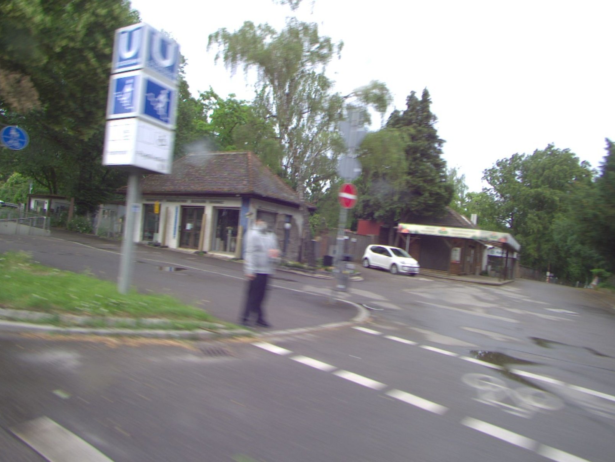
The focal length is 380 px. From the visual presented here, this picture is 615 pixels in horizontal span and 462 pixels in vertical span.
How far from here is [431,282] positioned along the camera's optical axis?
61.9 ft

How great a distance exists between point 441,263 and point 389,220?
4.66m

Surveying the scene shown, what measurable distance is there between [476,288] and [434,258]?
8.27m

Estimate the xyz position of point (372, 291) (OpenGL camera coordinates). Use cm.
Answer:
(233, -210, -1353)

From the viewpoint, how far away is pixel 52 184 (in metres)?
38.9

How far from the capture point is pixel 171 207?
71.8 ft

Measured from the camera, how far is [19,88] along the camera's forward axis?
25.9ft

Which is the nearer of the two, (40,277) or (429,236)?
(40,277)

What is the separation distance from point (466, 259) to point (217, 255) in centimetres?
1824

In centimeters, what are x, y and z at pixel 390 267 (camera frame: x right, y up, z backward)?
(469, -201, -2129)

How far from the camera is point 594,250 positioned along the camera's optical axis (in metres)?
34.4

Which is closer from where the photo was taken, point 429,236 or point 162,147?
point 162,147

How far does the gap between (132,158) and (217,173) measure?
16013mm

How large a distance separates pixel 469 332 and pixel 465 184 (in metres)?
71.0

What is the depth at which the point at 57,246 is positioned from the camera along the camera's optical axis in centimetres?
1458

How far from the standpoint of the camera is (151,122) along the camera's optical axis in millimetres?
6068

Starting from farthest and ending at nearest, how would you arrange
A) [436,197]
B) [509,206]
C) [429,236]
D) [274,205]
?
[509,206] > [429,236] > [436,197] > [274,205]

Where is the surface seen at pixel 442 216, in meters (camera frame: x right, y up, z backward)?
(8.94, 0.94, -24.99)

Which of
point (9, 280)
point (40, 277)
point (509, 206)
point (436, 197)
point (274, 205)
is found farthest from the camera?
point (509, 206)

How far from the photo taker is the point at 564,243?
44011 mm

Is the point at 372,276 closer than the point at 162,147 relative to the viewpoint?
No

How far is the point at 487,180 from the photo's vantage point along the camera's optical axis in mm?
60901

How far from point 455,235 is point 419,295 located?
1063 centimetres
